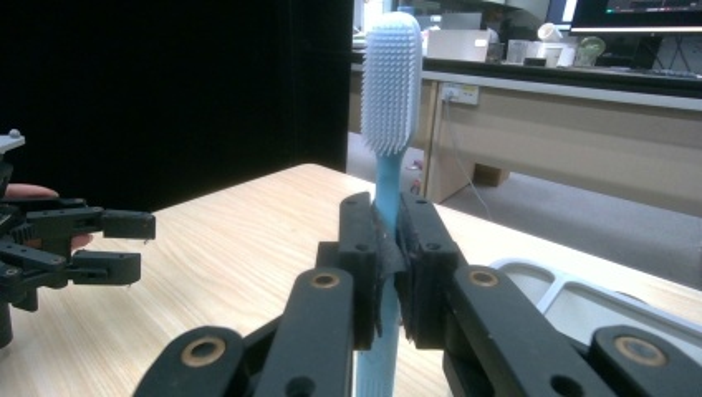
1. how far apart the spot at pixel (x=469, y=242) and the upright toothbrush at (x=391, y=91)
39.8 centimetres
2. how far apart the spot at pixel (x=86, y=62) and the spot at pixel (x=144, y=86)
15.9 centimetres
3. how far apart the spot at pixel (x=608, y=65) and the spot at pixel (x=244, y=154)
170.8 centimetres
4. how far apart the spot at pixel (x=209, y=305) and the spot at pixel (x=262, y=116)
123.0 centimetres
5. Which lies at the greater depth: the upright toothbrush at (x=391, y=91) or the spot at pixel (x=209, y=305)?
the spot at pixel (x=209, y=305)
